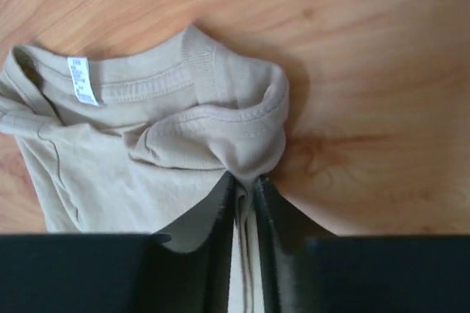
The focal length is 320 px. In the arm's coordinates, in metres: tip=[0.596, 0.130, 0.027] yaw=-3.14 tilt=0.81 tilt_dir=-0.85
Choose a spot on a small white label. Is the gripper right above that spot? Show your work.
Small white label: at (79, 65)
Spot straight below the gripper: (245, 179)
Gap right in the image ≈ -0.117 m
Gap up in the image ≈ 0.048 m
Image right, in the arm's axes = (cos(yaw), sin(yaw)) = (cos(-3.14), sin(-3.14)) = (-1.000, -0.002)
Image up, in the arm's axes = (-sin(yaw), cos(yaw)) = (0.002, -1.000)
Move = gap right × image right + gap up × image up = -0.117 × (-1.000, -0.002) + 0.048 × (0.002, -1.000) = (0.117, -0.048) m
Target = tip + move = (0.596, 0.130) + (0.117, -0.048) = (0.713, 0.082) m
Distance to move = √(0.117² + (-0.048)²) = 0.126 m
Lined up (within 0.02 m)? 0.126 ≥ 0.02, so no
